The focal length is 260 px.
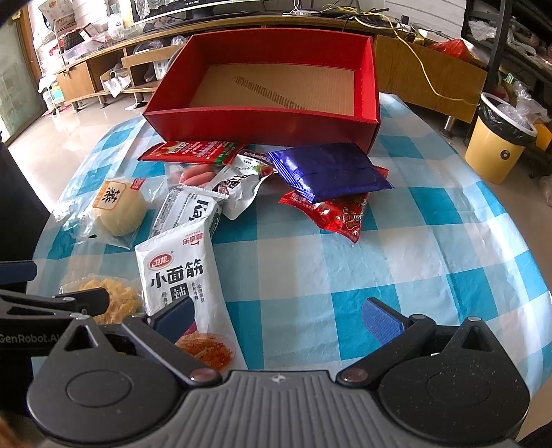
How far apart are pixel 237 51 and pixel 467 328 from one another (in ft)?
1.439

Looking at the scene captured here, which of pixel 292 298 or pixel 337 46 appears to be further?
pixel 337 46

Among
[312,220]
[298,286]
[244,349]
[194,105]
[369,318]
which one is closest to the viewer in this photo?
[369,318]

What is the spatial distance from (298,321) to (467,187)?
0.990 feet

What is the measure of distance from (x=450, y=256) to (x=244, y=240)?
8.60 inches

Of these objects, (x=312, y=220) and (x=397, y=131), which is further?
(x=397, y=131)

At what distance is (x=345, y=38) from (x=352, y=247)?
0.305 meters

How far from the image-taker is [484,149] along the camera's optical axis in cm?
60.6

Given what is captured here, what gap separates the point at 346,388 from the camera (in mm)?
52

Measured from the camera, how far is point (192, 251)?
0.206 meters

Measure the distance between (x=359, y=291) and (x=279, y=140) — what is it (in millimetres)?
199

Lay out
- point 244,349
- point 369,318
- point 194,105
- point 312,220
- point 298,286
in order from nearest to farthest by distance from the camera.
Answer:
point 369,318 → point 244,349 → point 298,286 → point 312,220 → point 194,105

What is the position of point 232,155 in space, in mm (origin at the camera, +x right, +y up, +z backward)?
(-54, 98, -287)

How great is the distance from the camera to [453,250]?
23.4 centimetres

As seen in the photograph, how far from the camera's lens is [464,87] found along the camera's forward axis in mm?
551

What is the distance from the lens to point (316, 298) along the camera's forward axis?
21.1cm

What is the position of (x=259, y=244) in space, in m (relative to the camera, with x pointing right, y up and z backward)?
(-0.017, -0.005, -0.241)

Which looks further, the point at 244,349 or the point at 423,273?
the point at 423,273

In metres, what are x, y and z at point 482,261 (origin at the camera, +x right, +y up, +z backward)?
(0.234, -0.025, -0.226)

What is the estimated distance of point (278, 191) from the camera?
11.03 inches

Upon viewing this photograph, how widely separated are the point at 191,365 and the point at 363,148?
30.0 cm

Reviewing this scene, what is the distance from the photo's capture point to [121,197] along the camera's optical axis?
22.7cm

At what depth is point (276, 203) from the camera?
0.271 metres
